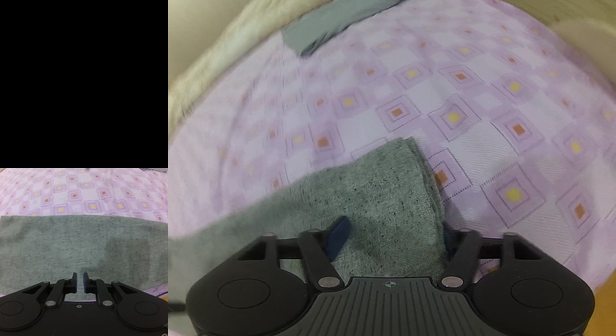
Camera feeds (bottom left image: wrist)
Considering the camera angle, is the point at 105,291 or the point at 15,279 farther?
the point at 15,279

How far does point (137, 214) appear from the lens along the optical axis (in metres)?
0.205

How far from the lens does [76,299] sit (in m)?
0.172

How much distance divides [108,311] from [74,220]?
7.36 inches

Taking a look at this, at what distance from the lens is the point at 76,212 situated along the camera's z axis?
0.211m

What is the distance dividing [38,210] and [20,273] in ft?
0.525

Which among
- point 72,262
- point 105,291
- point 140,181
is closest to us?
point 105,291

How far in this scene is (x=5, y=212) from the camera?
0.228 m

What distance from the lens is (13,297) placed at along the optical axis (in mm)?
55

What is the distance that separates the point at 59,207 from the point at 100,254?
0.149 m

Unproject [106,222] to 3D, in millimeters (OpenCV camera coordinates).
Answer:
(47, -62, 198)

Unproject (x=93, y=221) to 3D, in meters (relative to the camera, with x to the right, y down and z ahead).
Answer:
(0.021, -0.064, 0.200)

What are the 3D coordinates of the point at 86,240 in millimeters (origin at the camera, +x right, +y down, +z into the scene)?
(4, -23, 191)

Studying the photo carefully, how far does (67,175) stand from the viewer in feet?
0.783

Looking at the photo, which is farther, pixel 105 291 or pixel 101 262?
pixel 101 262

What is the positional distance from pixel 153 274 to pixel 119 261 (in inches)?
3.62

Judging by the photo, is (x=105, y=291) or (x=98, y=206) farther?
(x=98, y=206)

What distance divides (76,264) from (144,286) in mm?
149

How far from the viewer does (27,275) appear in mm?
182

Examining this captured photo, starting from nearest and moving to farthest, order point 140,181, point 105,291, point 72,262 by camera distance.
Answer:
point 105,291, point 72,262, point 140,181

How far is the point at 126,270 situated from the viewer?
175mm

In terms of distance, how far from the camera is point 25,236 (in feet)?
0.648

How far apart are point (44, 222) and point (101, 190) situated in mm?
171
